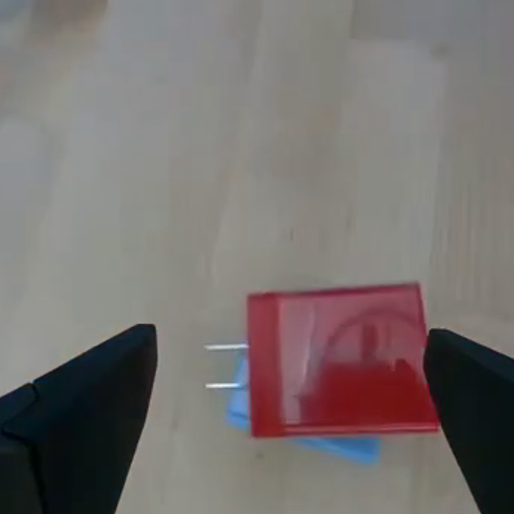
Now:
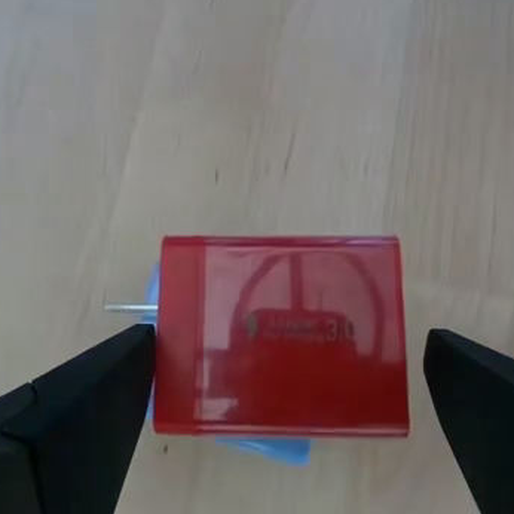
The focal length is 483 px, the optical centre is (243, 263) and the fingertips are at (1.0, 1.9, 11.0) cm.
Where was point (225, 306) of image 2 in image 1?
[295, 342]
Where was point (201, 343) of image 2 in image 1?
[280, 369]
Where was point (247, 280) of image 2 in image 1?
[311, 321]
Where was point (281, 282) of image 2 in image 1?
[335, 322]
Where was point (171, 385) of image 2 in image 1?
[260, 400]
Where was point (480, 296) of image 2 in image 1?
out of view
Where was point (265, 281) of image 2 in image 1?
[323, 322]
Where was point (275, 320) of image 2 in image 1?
[333, 349]
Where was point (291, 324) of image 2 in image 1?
[346, 352]
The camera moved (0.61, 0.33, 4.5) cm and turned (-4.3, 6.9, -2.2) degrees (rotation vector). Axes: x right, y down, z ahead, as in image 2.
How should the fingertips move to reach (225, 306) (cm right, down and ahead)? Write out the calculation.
Same point in image 1: (295, 342)
Lens distortion: small
Corrected for the turn = (295, 342) rotated by (4.3, -6.9, 2.2) degrees = (234, 306)
Shift in x = 234 - 225 = 9 px, too small to triangulate
Estimated depth: about 10.7 cm
Right of the camera = (x - centre x) * depth / focal length = (225 - 243) * 10.7 / 483 = -0.4 cm
Down from the camera = (y - centre y) * depth / focal length = (306 - 263) * 10.7 / 483 = 1.0 cm
From the fingertips = (right, down, depth) - fingertips = (-0.4, 1.0, 10.7) - (1.0, 1.9, 11.0) = (-1.4, -0.9, -0.3) cm
Would closing now pinch that exact spot? yes
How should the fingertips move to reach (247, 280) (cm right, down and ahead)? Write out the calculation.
Same point in image 1: (311, 321)
Lens distortion: too large to triangulate
Estimated depth: about 10.8 cm
Right of the camera = (x - centre x) * depth / focal length = (247 - 243) * 10.8 / 483 = 0.1 cm
Down from the camera = (y - centre y) * depth / focal length = (280 - 263) * 10.8 / 483 = 0.4 cm
From the fingertips = (right, down, depth) - fingertips = (0.1, 0.4, 10.8) - (1.0, 1.9, 11.0) = (-0.9, -1.5, -0.2) cm
Would closing now pinch that exact spot? maybe
